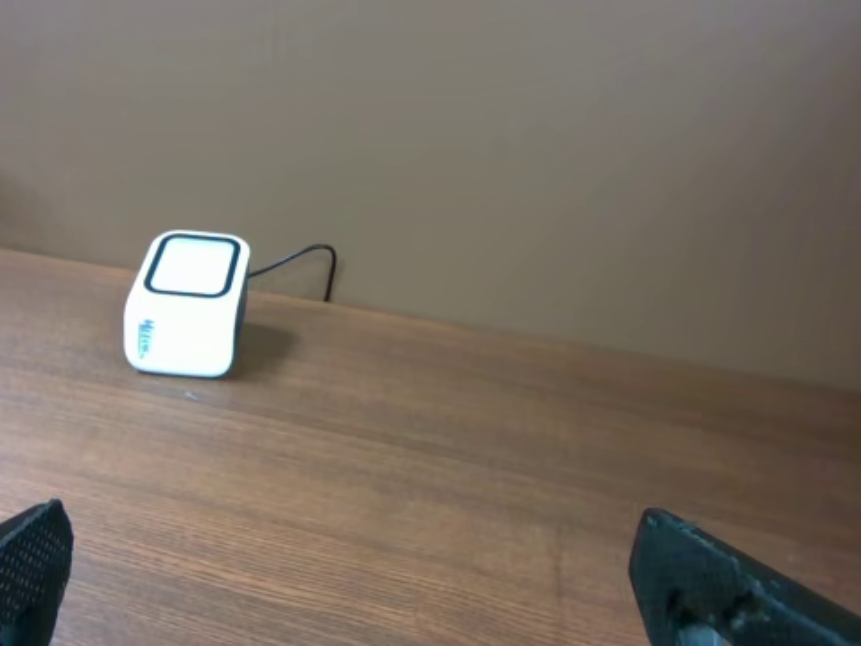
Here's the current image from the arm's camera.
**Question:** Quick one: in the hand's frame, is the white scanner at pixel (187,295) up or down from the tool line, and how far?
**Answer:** 0.107 m down.

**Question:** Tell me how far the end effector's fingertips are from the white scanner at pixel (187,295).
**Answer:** 0.408 m.

